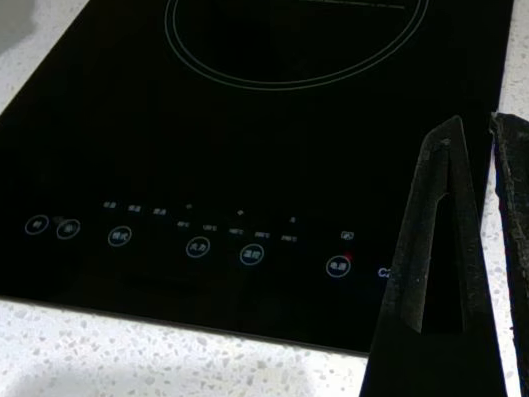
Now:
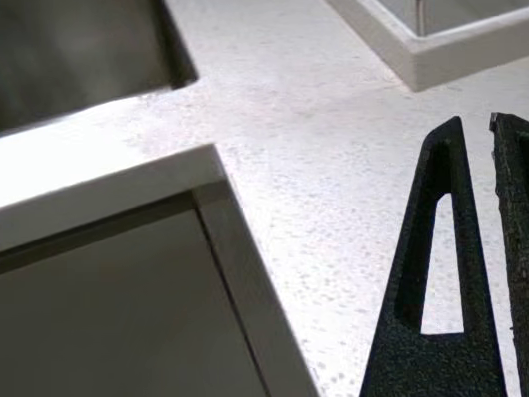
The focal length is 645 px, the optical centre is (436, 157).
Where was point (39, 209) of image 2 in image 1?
out of view
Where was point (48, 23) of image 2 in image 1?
out of view
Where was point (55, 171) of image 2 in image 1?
out of view
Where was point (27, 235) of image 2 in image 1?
out of view
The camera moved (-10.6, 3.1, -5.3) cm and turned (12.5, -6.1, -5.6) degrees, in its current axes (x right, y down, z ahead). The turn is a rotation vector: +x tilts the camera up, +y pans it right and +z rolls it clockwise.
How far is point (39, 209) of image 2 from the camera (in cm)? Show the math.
In image 1: out of view, so can't triangulate
Estimated depth ≈ 48.2 cm
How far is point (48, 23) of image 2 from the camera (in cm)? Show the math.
In image 1: out of view, so can't triangulate
Estimated depth ≈ 85.2 cm
